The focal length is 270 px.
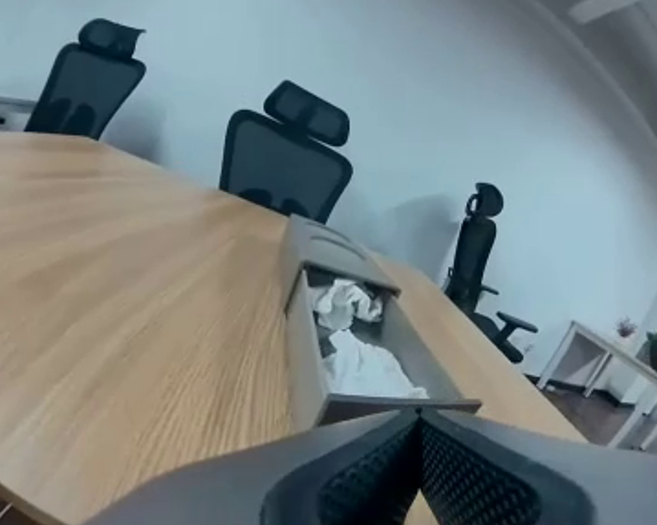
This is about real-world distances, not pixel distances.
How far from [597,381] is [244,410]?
11.794 feet

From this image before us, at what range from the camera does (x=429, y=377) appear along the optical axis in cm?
21.1

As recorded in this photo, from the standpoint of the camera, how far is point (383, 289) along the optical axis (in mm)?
302

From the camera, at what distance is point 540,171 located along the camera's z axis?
1.475 meters

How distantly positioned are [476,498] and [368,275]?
0.261m

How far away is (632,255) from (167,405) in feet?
10.531

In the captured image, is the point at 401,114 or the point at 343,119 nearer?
the point at 343,119

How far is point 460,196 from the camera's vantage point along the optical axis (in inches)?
61.52

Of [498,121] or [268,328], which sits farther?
[498,121]

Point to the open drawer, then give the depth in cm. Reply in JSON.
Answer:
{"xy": [354, 346], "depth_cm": 23.5}

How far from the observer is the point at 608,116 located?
4.224ft

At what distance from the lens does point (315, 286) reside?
28.5 cm

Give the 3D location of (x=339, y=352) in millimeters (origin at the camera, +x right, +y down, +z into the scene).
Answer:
(7, 74, 223)

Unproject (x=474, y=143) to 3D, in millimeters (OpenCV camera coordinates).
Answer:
(859, -760, 1469)

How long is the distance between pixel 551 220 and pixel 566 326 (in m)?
1.028

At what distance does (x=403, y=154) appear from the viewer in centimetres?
151.8

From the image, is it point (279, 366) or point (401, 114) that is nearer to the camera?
point (279, 366)

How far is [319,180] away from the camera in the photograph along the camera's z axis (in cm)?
116.3
